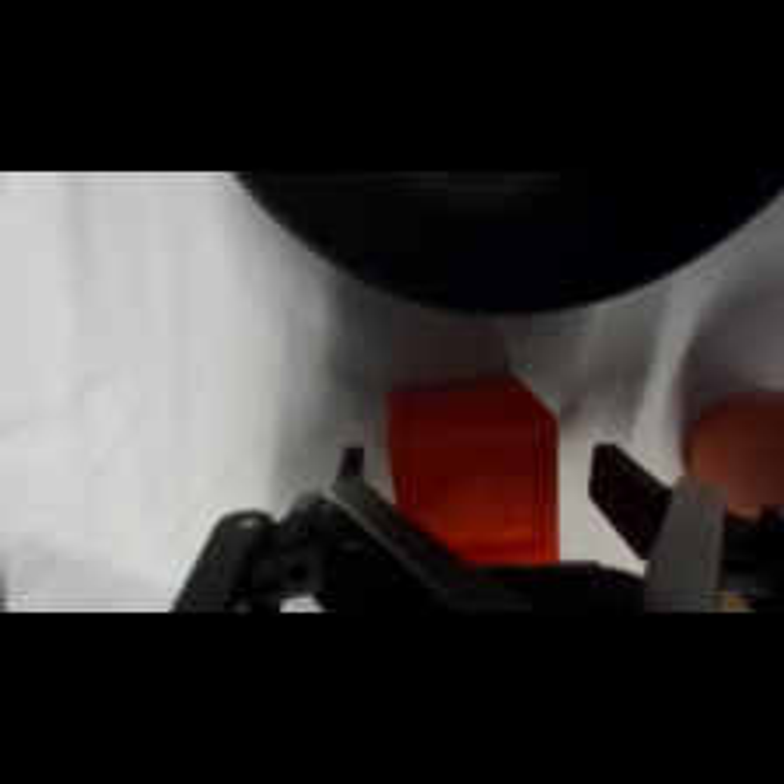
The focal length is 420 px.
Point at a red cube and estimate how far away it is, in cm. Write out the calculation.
Location: (470, 467)
Opposite edges: (393, 469), (554, 469)
Span in pixels = 554 − 393 = 161 px
Physical span ≈ 5.4 cm
Depth = focal length × physical span ÷ span in pixels = 420 × 5.4 ÷ 161 = 14.1 cm
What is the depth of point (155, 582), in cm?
21.5
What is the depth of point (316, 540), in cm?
10.4
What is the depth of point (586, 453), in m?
0.197
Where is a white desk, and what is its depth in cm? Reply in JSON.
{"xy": [159, 369], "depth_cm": 18.3}
